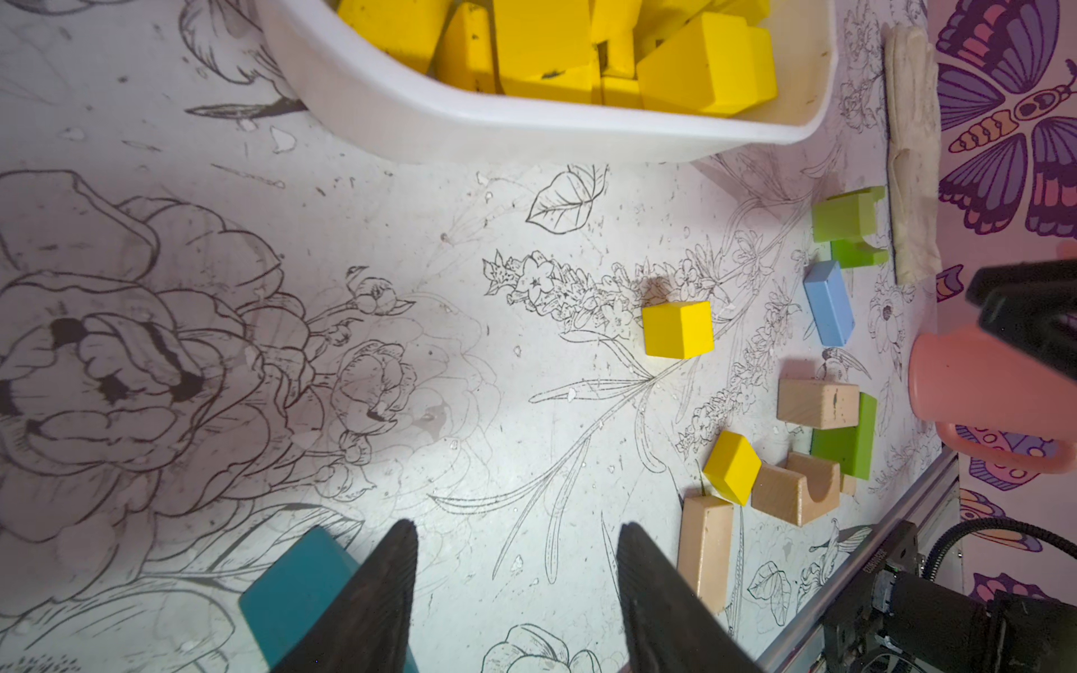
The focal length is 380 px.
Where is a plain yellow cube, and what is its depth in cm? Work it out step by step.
Location: (679, 328)
Edges: (644, 333), (712, 327)
Size in pixels = √((712 - 644)² + (333 - 327)²) = 68 px
Actual size ≈ 3.4 cm
Distance = focal length · actual size / size in pixels = 380 · 3.4 / 68 = 19.0 cm
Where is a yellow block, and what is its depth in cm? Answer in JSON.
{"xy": [465, 52], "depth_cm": 12.2}
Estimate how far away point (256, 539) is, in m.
0.121
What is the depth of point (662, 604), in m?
0.067
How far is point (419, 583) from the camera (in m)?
0.148
